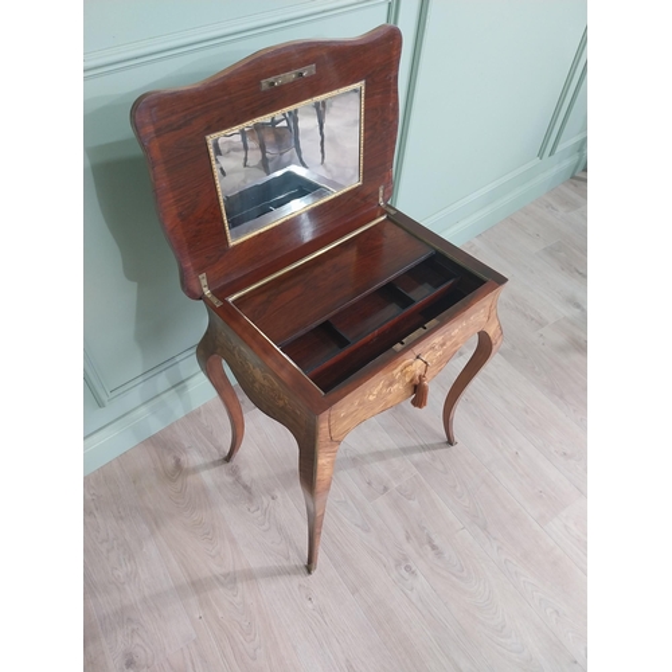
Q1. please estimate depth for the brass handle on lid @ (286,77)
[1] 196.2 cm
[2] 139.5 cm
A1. [2] 139.5 cm

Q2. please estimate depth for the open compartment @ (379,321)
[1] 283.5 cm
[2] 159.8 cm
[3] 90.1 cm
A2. [2] 159.8 cm

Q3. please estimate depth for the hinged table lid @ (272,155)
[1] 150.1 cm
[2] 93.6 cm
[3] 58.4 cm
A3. [1] 150.1 cm

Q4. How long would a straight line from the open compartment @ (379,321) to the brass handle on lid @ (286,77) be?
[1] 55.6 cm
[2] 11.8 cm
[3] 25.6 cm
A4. [1] 55.6 cm

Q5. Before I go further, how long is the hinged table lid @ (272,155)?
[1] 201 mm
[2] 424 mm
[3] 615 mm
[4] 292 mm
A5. [3] 615 mm

